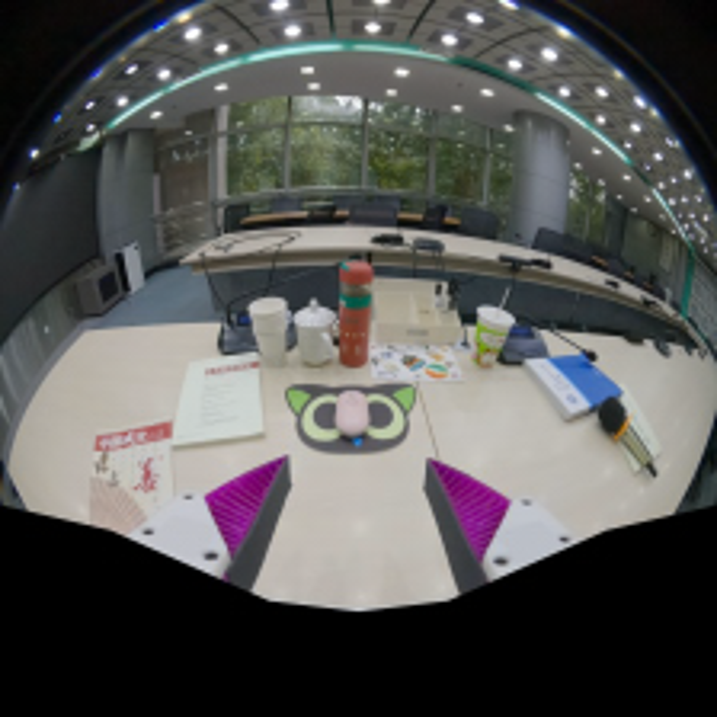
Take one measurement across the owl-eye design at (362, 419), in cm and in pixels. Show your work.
Actual size ≈ 19.5 cm
Edge pixels: (299, 419), (408, 419)
Size in pixels = 408 - 299 = 109 px
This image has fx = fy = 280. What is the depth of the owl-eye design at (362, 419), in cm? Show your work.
Depth = focal length · actual size / size in pixels = 280 · 19.5 / 109 = 50.1 cm
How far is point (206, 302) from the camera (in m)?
2.585
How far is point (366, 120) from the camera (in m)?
3.462
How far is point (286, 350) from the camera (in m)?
0.606
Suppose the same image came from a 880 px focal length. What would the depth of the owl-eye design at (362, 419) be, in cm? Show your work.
Depth = focal length · actual size / size in pixels = 880 · 19.5 / 109 = 157.4 cm
